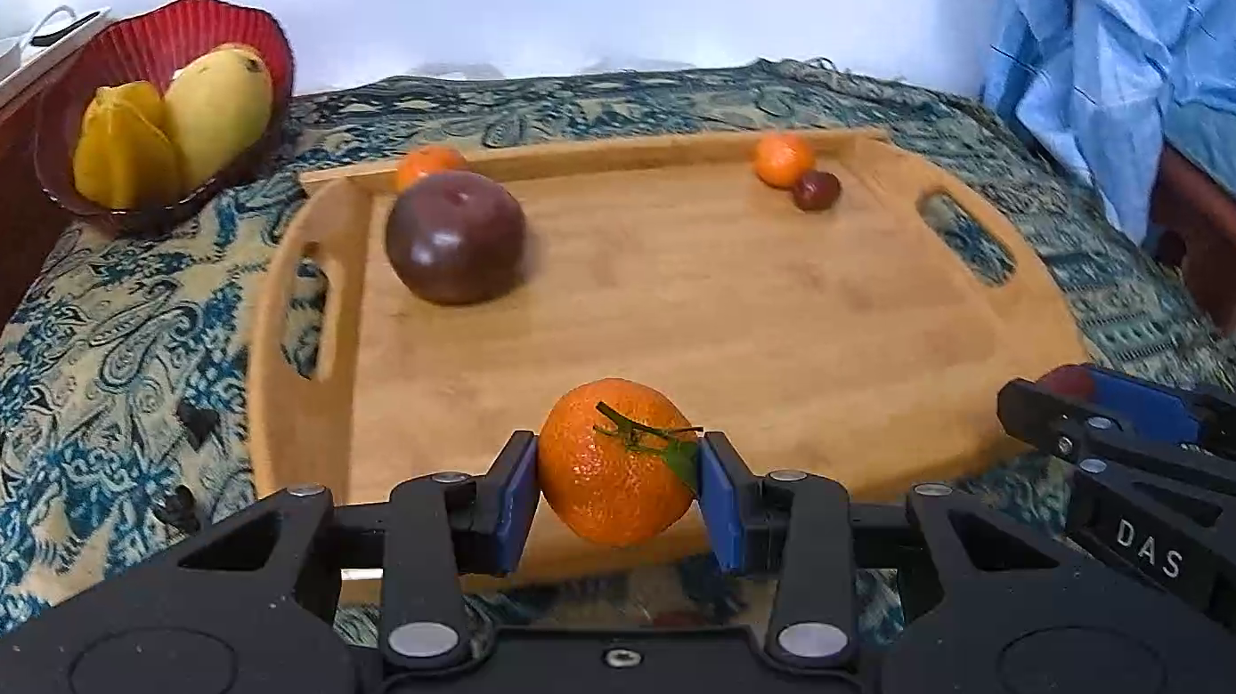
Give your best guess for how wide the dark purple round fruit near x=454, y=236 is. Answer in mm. The dark purple round fruit near x=454, y=236: about 64 millimetres.
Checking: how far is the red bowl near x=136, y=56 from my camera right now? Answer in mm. 420 millimetres or so.
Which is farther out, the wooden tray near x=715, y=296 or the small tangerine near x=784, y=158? The small tangerine is more distant.
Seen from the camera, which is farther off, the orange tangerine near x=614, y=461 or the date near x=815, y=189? The date lies farther out.
